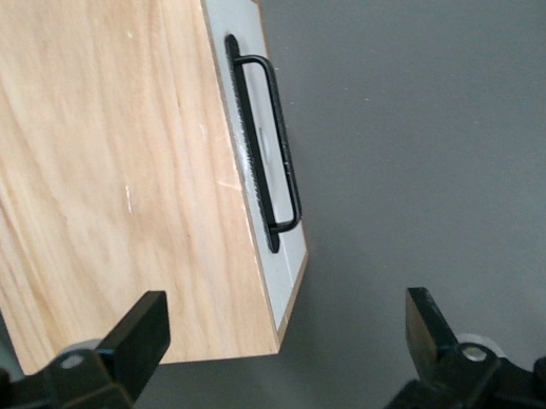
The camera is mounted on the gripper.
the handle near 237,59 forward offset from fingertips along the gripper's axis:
21 cm
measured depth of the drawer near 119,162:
34 cm
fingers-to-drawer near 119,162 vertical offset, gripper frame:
up by 5 cm
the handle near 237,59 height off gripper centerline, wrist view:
up by 13 cm
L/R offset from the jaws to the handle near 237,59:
left by 6 cm
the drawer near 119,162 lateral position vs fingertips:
left by 15 cm
